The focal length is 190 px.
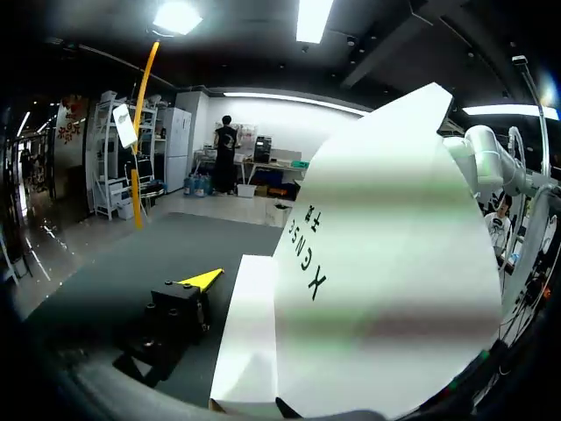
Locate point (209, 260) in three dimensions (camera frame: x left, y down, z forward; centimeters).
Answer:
(18.9, 14.2, 43.9)

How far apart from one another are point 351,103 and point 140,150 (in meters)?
5.16

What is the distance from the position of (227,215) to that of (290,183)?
88.51 inches

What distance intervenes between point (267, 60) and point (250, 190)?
10.297 feet

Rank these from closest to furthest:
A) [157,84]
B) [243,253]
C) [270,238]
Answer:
[243,253] → [270,238] → [157,84]

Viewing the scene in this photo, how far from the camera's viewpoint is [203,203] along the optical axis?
3320mm

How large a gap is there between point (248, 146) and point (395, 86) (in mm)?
4224

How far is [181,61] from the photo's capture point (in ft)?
8.99

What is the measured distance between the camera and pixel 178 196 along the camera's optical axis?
3623 mm

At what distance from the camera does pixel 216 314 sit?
280 mm

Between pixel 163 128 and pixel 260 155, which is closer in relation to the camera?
pixel 163 128

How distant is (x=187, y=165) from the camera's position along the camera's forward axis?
4267 mm

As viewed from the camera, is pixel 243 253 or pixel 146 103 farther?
pixel 146 103

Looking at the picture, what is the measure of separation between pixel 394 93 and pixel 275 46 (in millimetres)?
3256

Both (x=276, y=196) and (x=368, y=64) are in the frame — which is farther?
(x=276, y=196)

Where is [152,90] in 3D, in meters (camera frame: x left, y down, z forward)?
(3.193, -2.830, 3.039)

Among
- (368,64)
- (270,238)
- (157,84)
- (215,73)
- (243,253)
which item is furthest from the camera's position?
(215,73)

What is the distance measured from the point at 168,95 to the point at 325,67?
4118mm

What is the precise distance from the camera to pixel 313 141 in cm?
465.1

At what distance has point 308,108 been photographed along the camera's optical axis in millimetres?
4432

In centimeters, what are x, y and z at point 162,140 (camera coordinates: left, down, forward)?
(247.6, -135.1, 309.2)

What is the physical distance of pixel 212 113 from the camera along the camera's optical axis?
4.53 m

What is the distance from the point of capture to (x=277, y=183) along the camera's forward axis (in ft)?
15.16
